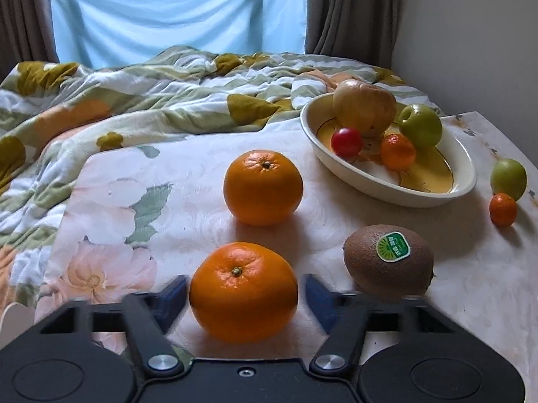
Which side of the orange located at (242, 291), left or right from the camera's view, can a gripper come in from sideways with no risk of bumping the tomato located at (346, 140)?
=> Left
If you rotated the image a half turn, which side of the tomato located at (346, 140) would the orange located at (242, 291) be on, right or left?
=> Right
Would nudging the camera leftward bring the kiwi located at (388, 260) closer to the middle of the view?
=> No
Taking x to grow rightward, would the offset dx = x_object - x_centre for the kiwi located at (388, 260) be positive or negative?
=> Positive
